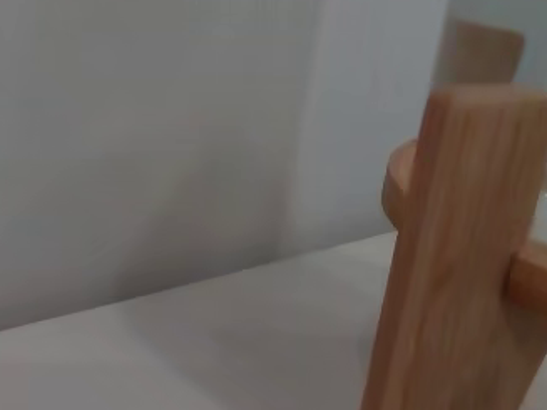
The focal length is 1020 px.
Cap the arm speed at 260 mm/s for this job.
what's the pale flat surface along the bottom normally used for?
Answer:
setting things on
camera to the wooden stand located at (439, 340) distance pls
Measure in m.
Answer:
0.261 meters
Distance of the spot at pixel (450, 375) relative to the wooden stand located at (439, 340) (m)?
Answer:
0.012 meters
Now find how far the spot at pixel (347, 251) is from the spot at pixel (464, 216). Measure in m.
Answer:
0.271 meters
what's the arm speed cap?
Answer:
260 mm/s
Along the viewing direction, how far away is the spot at pixel (25, 203) (m)?
Answer:
0.387 meters
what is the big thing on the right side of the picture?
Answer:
upright wooden piece with crossbars
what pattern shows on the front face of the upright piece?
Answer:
wood grain
